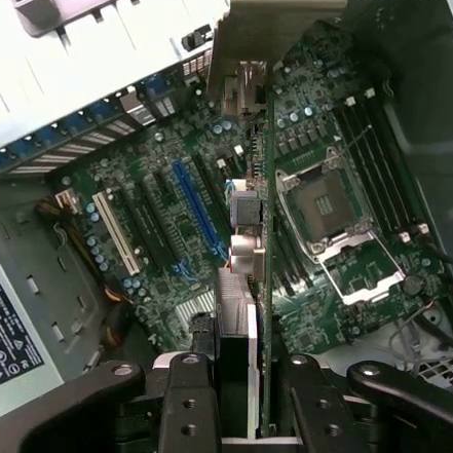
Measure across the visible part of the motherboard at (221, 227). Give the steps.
Actual span ≈ 31.6 cm
Opposite edges: (106, 275), (399, 156)
Span in pixels = sqrt((399 - 106)^2 + (275 - 156)^2) = 316 px
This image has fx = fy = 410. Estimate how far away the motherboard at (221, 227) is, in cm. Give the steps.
Depth = focal length * actual span / span in pixels = 410 * 31.6 / 316 = 41.0 cm
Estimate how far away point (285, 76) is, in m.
0.39
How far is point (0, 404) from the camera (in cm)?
26.5
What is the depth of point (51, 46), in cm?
40.1
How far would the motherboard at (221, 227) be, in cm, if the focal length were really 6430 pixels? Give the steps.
Depth = focal length * actual span / span in pixels = 6430 * 31.6 / 316 = 643.0 cm
